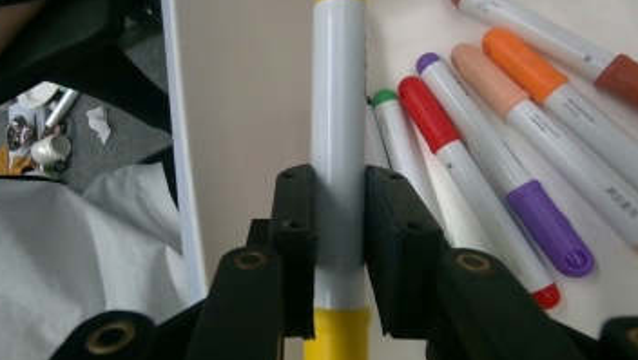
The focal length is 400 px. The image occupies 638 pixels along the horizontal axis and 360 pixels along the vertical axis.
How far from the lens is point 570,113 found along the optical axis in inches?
7.47

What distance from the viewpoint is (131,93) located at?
1.524 ft

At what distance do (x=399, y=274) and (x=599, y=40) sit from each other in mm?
194

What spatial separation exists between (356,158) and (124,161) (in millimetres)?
1302

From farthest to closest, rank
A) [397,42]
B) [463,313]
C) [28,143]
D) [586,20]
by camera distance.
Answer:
[28,143] > [397,42] > [586,20] > [463,313]

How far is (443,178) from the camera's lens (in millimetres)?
216

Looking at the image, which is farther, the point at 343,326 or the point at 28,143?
the point at 28,143

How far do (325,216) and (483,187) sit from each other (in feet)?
0.420

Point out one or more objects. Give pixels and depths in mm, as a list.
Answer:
- yellow marker [336,104]: 103 mm

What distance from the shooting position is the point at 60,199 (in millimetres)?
368

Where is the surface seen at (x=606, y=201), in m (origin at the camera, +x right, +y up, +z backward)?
(0.127, -0.009, -0.181)

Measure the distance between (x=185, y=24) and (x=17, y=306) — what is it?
12.84 inches

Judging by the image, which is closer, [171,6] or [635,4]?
[171,6]

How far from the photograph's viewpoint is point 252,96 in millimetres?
150

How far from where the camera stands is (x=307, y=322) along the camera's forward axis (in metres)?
0.080

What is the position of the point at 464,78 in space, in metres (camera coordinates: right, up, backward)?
(0.078, 0.055, -0.215)

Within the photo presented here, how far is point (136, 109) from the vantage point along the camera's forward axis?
0.498 meters

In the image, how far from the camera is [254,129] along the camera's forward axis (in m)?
0.145
